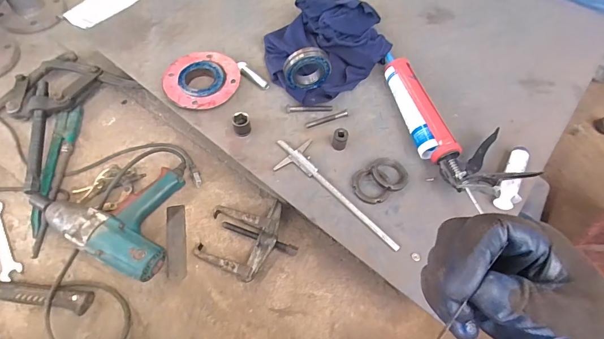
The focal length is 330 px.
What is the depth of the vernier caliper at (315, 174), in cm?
60.9
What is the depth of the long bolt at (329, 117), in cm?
68.2
